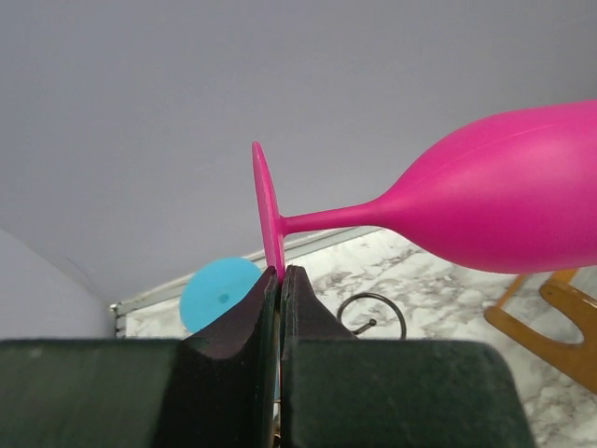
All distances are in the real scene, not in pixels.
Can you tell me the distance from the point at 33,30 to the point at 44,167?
18.1 centimetres

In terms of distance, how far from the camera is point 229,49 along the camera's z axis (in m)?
0.446

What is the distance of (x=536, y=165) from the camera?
0.142 metres

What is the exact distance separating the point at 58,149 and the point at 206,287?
1.073 feet

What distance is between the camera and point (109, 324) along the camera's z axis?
0.715m

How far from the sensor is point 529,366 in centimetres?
53.9

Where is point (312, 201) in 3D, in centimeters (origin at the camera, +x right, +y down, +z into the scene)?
(1.9, -5.2, 68.5)

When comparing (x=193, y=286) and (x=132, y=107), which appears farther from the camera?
(x=132, y=107)

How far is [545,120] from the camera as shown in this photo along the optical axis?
0.491 feet

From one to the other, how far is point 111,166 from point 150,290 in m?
0.311

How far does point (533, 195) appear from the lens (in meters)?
0.142

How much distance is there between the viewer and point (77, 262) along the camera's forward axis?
25.01 inches

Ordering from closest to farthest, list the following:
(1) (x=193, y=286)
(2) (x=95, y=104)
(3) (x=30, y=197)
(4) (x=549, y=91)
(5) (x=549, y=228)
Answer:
(5) (x=549, y=228) < (1) (x=193, y=286) < (2) (x=95, y=104) < (3) (x=30, y=197) < (4) (x=549, y=91)

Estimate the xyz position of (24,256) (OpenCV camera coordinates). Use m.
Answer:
(-0.427, 0.042, 0.557)

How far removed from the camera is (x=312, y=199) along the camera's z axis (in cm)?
68.1

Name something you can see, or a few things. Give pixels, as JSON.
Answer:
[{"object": "pink wine glass", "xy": [508, 201]}]

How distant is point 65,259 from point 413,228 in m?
0.649

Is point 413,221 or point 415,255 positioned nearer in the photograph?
point 413,221
